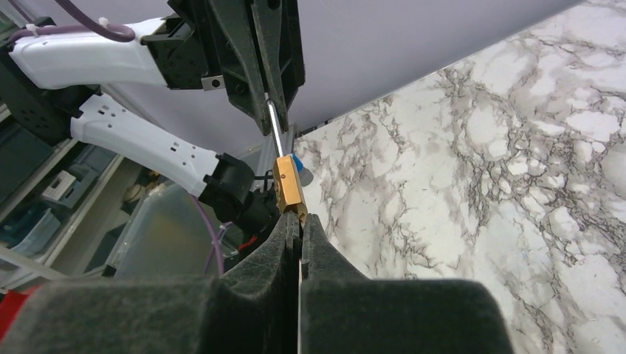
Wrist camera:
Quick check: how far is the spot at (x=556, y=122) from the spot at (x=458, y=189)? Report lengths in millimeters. 152 millimeters.
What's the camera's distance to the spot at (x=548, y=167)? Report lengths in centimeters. 37.7 centimeters.
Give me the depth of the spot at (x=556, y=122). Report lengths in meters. 0.411 meters.
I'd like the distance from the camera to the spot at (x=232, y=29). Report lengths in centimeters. 18.7 centimeters.
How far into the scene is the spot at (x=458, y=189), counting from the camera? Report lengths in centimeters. 42.4 centimeters.
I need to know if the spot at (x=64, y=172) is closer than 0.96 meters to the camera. No.
